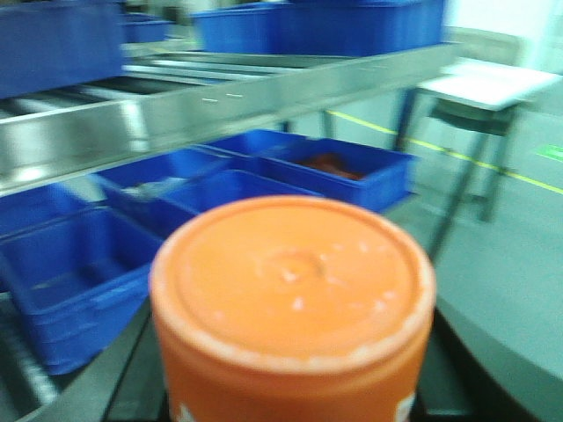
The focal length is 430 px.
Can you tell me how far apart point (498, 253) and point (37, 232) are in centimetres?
273.0

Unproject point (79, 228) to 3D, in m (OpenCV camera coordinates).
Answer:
(-0.589, 0.092, 1.282)

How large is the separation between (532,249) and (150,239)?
2.723 metres

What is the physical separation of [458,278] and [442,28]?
71.56 inches

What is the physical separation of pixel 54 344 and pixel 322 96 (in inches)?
31.05

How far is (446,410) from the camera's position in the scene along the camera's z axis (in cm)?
8.2

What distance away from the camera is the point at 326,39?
1.246m

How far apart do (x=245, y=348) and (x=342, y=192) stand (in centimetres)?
139.8

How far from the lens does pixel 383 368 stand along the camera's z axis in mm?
69

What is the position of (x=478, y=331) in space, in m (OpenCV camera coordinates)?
(0.042, 0.028, 0.093)

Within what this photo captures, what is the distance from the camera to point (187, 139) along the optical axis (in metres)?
0.811

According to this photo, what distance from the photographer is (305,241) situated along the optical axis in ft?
0.292

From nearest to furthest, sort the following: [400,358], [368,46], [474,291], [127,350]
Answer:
[400,358]
[127,350]
[368,46]
[474,291]

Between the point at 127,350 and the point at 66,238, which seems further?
the point at 66,238

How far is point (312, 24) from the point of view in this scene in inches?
49.80

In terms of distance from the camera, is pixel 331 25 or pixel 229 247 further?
pixel 331 25

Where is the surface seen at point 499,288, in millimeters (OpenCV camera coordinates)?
(1292, 547, 2598)

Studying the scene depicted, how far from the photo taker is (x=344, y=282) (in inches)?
3.16

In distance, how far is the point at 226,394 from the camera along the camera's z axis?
2.74 inches

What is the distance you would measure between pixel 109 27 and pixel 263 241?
0.992 m

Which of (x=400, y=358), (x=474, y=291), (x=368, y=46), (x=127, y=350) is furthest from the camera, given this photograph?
(x=474, y=291)

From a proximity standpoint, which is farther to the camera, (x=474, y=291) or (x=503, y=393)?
(x=474, y=291)

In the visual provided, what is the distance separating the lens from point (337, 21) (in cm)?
120.2
